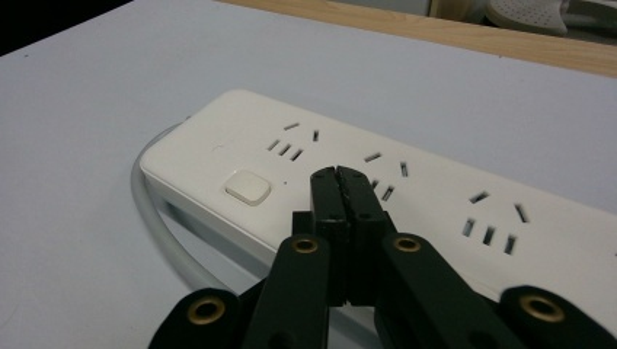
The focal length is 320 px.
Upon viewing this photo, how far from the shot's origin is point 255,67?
24.6cm

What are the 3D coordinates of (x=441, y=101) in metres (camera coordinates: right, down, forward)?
(0.084, -0.046, 0.196)

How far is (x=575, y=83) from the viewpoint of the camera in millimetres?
194

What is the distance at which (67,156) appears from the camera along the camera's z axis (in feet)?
0.637

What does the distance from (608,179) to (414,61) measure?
0.135 m

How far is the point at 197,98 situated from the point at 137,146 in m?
0.054

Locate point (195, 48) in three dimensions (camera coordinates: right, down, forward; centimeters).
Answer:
(-9.8, -11.2, 27.8)

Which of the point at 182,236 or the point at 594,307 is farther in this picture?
the point at 182,236

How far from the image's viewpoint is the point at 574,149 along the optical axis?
0.527 ft

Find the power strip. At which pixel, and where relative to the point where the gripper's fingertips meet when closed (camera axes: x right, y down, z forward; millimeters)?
(408,197), offset (28, 0, 2)

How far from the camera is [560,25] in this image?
4.186 feet

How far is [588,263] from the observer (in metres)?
0.092

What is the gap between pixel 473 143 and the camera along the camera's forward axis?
17.0cm

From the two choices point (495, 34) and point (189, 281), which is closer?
point (189, 281)

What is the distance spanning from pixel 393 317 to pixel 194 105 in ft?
0.644

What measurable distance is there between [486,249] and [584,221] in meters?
0.035

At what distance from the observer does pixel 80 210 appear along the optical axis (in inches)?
6.44
